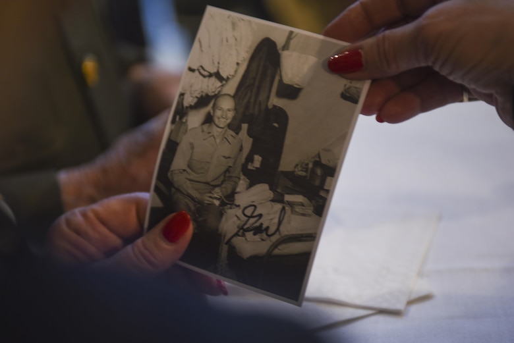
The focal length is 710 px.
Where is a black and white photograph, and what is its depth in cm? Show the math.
Pixel: (256, 151)
Edge pixels: (243, 286), (267, 22)
Span in the image = sqrt((267 - 243)^2 + (286 - 22)^2) = 265 px
Real span: about 15.0 cm
Distance from the camera = focal length * real span / span in the image = 710 * 15.0 / 265 = 40.2 cm
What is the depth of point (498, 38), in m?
0.373
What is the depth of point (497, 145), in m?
0.578
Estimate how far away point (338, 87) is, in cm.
39.6
